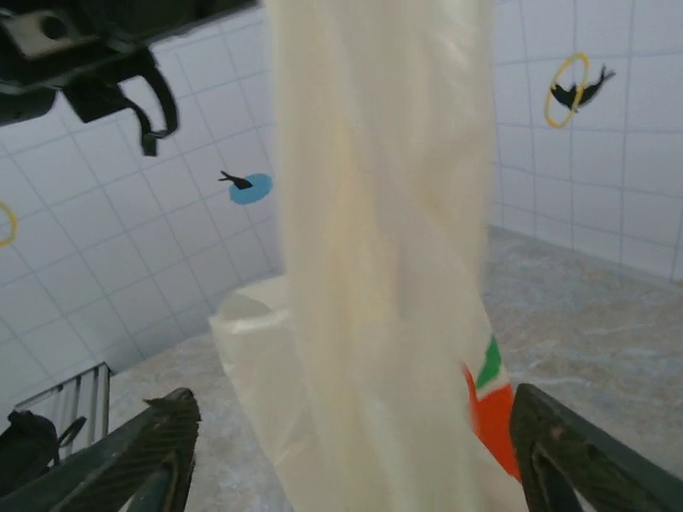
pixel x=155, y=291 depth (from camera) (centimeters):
74.1
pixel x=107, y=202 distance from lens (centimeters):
66.6
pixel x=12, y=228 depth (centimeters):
61.7
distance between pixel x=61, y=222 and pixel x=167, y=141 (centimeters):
20.6
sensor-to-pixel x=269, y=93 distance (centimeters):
73.4
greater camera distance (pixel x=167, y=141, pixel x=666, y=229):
pixel x=167, y=141
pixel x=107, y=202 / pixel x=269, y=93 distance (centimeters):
32.7
